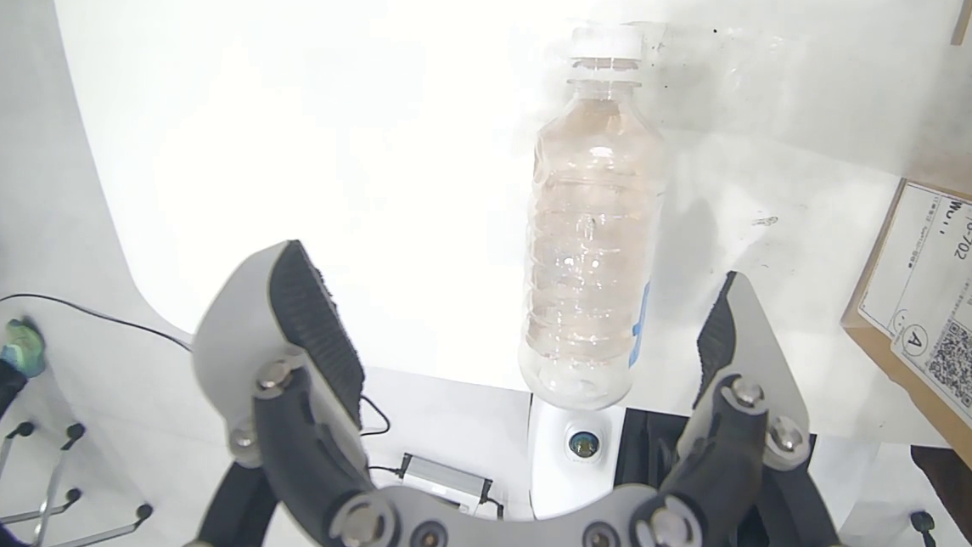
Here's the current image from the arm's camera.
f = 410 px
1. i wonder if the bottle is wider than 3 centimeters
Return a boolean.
True
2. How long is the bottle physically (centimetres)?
Around 17.6 centimeters.
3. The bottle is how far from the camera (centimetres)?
Around 17.1 centimeters.
